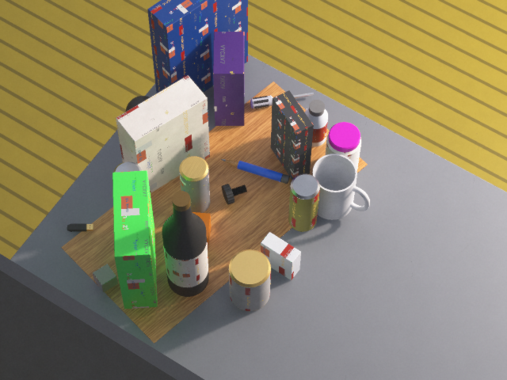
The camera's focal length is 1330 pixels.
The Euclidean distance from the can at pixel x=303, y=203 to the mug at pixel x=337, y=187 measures 0.16 m.
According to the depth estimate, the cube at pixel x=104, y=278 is 2.41 m from the camera.
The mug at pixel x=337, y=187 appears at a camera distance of 2.54 m.
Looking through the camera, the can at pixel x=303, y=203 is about 2.39 m away.
